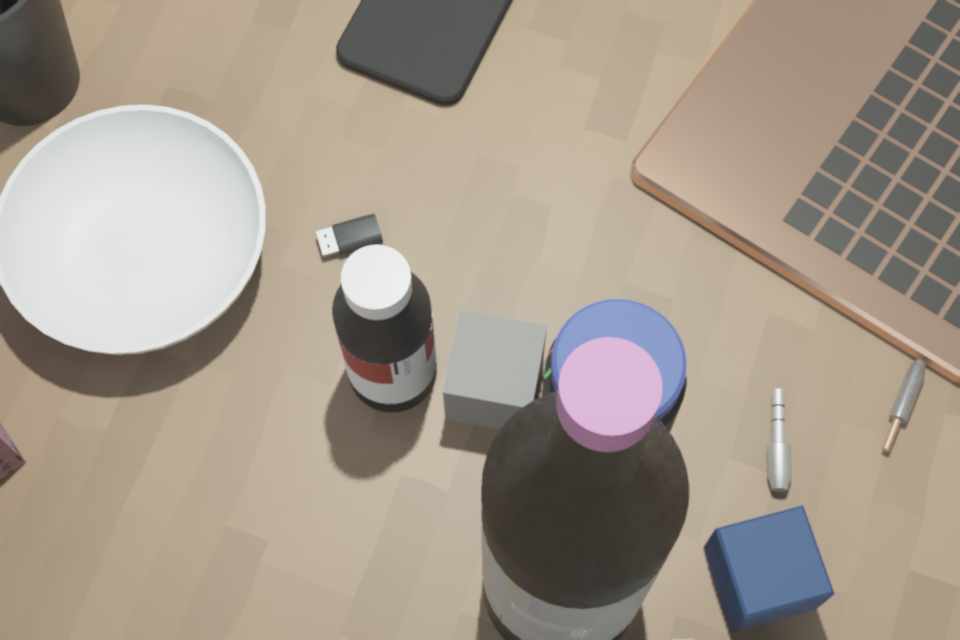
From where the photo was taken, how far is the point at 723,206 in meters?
0.760

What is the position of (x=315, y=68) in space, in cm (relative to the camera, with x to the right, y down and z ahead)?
(-9.2, -14.0, 80.5)

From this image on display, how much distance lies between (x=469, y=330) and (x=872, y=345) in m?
0.212

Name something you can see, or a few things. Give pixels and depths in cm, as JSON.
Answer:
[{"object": "bowl", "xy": [130, 229], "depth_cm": 76.6}, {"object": "bottle", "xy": [385, 330], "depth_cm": 64.1}]

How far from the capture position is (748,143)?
0.774 m

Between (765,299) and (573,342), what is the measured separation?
16.3cm

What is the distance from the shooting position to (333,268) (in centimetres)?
76.1

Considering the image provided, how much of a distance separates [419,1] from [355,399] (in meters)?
0.234

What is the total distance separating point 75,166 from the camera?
0.764m

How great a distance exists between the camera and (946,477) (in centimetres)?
71.9

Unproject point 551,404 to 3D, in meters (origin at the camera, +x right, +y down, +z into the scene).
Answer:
(0.025, 0.030, 0.510)

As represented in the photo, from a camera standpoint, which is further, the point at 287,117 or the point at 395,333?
the point at 287,117

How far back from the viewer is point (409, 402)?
0.723 m

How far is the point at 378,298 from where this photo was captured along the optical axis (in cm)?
62.2

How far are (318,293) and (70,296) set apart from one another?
0.419ft

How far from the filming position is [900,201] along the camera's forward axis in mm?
760

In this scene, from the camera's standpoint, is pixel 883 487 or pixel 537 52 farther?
pixel 537 52
